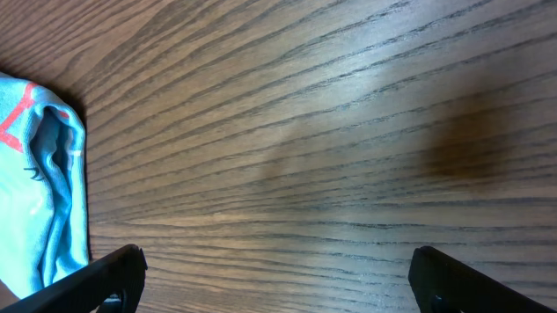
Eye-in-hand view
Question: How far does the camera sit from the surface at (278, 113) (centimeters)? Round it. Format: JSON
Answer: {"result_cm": 14}

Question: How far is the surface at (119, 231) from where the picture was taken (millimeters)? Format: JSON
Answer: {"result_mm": 217}

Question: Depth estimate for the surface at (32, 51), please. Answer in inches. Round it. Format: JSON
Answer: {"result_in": 8}

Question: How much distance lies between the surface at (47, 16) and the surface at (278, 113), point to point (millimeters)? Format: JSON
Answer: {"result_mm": 177}

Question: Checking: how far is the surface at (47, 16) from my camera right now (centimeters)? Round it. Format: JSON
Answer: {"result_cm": 19}

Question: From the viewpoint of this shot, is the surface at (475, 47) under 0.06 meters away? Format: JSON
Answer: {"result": false}

